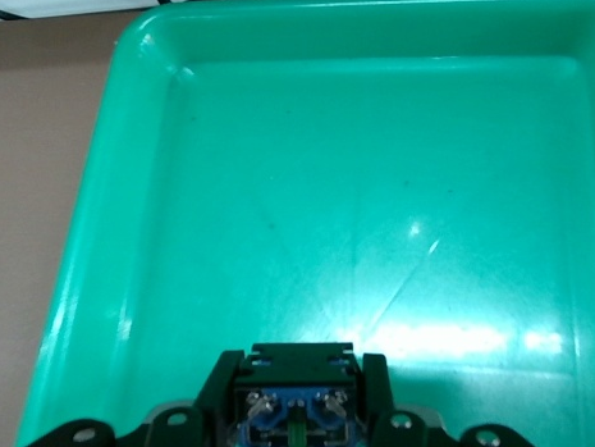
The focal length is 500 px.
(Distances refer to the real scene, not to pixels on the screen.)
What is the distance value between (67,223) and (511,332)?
21.9 cm

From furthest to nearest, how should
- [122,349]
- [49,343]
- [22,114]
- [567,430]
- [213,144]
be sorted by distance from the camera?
1. [22,114]
2. [213,144]
3. [122,349]
4. [49,343]
5. [567,430]

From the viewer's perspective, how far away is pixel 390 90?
244 millimetres

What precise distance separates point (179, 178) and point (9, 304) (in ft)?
0.335

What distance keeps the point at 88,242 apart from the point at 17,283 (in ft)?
0.184

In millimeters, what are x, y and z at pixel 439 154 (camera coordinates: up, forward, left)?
(33, 229, -67)

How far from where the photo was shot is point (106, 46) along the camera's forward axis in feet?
0.954

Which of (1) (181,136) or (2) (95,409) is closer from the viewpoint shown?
(2) (95,409)

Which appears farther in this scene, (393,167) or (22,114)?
(22,114)

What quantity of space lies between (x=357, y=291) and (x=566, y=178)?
0.107 meters

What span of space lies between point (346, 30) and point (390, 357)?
156 millimetres

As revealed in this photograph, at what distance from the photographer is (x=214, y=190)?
0.249m

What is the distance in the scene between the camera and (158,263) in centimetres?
24.5

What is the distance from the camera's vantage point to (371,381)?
0.454ft

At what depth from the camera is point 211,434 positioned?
0.127m

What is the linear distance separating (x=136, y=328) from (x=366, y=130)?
5.66 inches

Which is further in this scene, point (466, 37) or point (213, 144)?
point (213, 144)

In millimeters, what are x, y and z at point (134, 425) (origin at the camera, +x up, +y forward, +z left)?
(-88, 225, 70)

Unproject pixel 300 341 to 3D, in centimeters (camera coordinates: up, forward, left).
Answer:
(-5.1, 21.9, -0.1)

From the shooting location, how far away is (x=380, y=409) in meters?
0.124

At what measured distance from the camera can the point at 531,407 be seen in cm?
19.1

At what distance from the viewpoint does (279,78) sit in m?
0.260

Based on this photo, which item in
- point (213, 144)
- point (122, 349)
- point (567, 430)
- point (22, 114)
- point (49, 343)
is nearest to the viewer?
point (567, 430)
